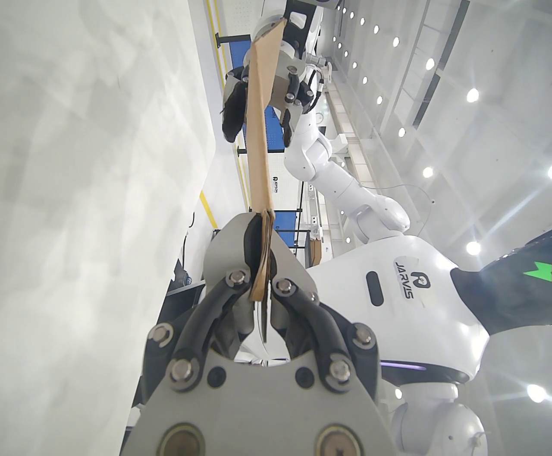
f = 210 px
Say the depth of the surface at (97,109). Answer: 222 mm
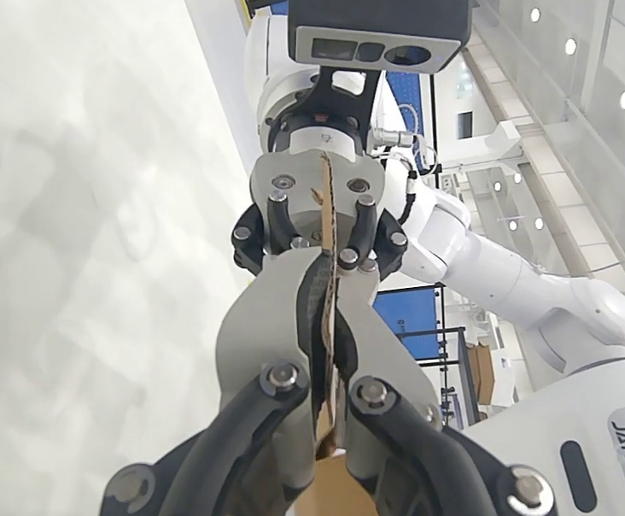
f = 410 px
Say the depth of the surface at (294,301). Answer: 113 mm
